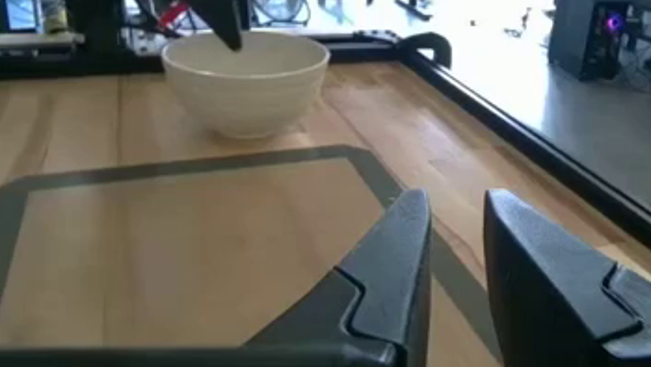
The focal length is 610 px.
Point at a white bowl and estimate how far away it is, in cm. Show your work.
Position in the image: (248, 88)
Endpoints: (170, 84), (320, 84)
Span in the image = 320 - 170 = 150 px
True span: about 12.9 cm
Depth = focal length * true span / span in the image = 610 * 12.9 / 150 = 52.5 cm
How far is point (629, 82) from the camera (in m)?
3.54
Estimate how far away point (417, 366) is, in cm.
8.0
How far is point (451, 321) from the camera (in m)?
0.35
